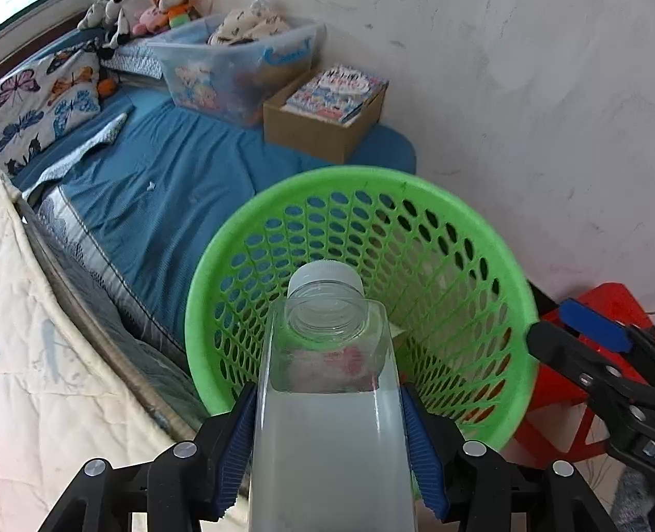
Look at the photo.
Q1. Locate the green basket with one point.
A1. column 509, row 288

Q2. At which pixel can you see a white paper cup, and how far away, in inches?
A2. no white paper cup in view

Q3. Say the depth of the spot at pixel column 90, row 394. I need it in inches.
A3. 5.3

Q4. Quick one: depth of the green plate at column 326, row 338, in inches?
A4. can't see any green plate

